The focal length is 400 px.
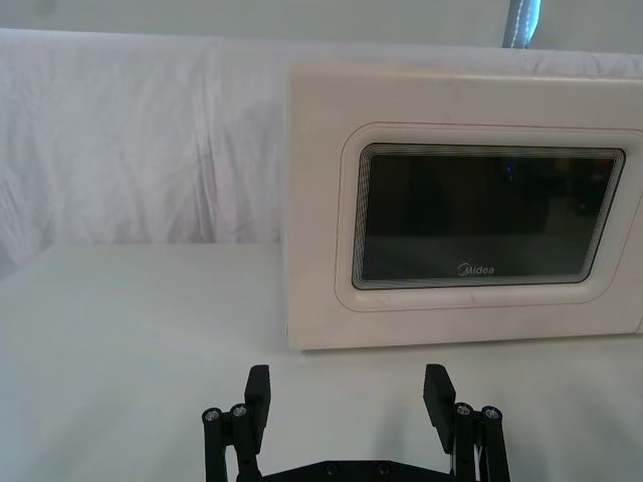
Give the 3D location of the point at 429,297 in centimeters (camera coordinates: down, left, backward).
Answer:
(4.9, -9.3, -35.1)

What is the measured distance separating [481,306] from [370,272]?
0.366 feet

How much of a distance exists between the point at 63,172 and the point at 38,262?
16.4cm

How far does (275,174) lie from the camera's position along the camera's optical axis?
0.658 metres

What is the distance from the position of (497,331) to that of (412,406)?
0.119 meters

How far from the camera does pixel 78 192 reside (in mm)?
632

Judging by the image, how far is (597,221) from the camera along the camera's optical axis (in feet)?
1.155

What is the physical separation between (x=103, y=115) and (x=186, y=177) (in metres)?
0.147

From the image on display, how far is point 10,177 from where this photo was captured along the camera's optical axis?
61.4 cm

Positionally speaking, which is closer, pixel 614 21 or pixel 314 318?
pixel 314 318

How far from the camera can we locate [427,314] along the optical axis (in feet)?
1.170

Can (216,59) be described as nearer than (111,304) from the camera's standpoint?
No

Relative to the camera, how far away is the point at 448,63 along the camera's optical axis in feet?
2.054

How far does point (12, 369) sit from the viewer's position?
1.136ft

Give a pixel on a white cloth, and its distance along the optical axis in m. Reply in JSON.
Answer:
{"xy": [132, 141], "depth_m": 0.613}

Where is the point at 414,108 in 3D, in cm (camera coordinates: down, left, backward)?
(-9.5, -6.5, -28.5)

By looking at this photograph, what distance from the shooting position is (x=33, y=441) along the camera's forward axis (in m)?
0.281

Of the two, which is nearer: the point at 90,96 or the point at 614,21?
the point at 90,96
